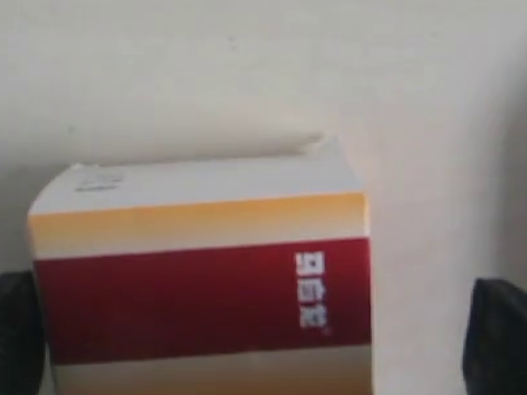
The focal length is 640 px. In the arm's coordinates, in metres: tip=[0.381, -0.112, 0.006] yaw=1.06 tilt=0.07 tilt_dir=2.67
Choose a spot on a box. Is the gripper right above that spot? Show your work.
Box: at (204, 284)
Going straight down, the gripper lands at: (264, 322)
Gap right in the image ≈ -0.010 m
Gap up in the image ≈ 0.012 m
Image right, in the arm's axes = (cos(yaw), sin(yaw)) = (cos(1.06), sin(1.06)) = (0.489, 0.872)
Image up, in the arm's axes = (-sin(yaw), cos(yaw)) = (-0.872, 0.489)
Move = gap right × image right + gap up × image up = -0.010 × (0.489, 0.872) + 0.012 × (-0.872, 0.489) = (-0.015, -0.003) m
Goal = tip + move = (0.381, -0.112) + (-0.015, -0.003) = (0.366, -0.115) m
Distance to move = √((-0.015)² + (-0.003)²) = 0.015 m
Lined up (within 0.02 m)? 0.015 < 0.02, so yes
